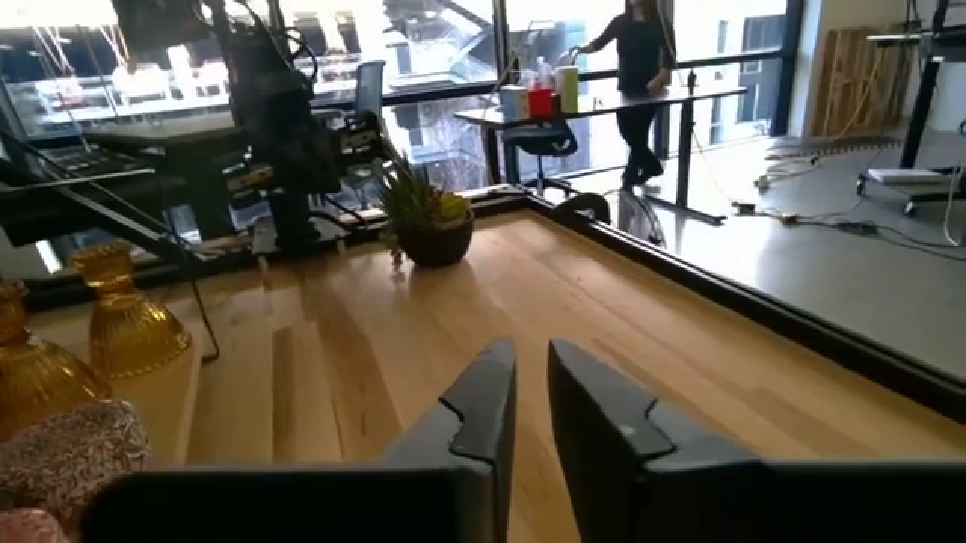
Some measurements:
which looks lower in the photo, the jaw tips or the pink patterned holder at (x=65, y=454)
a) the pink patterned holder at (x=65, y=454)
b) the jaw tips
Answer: a)
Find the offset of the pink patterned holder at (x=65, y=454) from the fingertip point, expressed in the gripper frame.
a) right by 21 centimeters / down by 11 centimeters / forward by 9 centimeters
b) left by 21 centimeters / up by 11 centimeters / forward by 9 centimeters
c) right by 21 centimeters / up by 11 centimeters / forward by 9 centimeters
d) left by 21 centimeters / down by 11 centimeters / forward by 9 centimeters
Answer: d)
